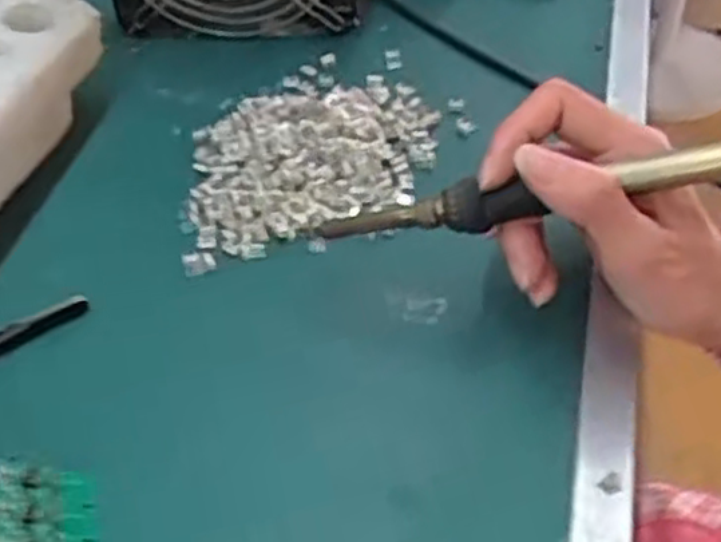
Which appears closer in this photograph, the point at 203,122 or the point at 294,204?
the point at 294,204

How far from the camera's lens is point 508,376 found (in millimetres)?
386

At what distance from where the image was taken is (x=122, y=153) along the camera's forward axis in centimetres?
48.9

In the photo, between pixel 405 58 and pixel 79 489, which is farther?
pixel 405 58

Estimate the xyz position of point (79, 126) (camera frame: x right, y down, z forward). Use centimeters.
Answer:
(-15.6, -8.1, 50.3)

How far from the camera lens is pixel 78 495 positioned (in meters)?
0.342

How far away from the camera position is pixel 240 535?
0.339 meters

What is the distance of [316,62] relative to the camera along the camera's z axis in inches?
21.04

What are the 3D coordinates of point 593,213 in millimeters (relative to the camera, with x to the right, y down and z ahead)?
(83, -21, 333)

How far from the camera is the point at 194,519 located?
342 mm

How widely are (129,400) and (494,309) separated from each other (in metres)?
0.159

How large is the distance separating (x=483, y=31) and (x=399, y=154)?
0.440ft

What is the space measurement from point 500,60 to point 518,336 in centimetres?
20.5

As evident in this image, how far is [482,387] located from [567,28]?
0.265 m

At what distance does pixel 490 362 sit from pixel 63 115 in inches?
10.25

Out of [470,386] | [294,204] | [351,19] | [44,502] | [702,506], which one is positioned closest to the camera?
[44,502]

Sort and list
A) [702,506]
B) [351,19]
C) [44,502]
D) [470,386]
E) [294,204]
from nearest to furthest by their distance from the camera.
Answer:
[44,502]
[470,386]
[294,204]
[702,506]
[351,19]

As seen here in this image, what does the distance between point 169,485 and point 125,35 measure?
316 millimetres

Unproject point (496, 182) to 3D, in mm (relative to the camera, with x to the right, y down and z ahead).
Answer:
(51, -34, 350)

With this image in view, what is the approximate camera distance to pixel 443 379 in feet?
1.272

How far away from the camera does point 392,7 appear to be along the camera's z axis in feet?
1.833

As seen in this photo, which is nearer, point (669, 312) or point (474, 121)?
point (669, 312)

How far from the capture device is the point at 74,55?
18.09 inches
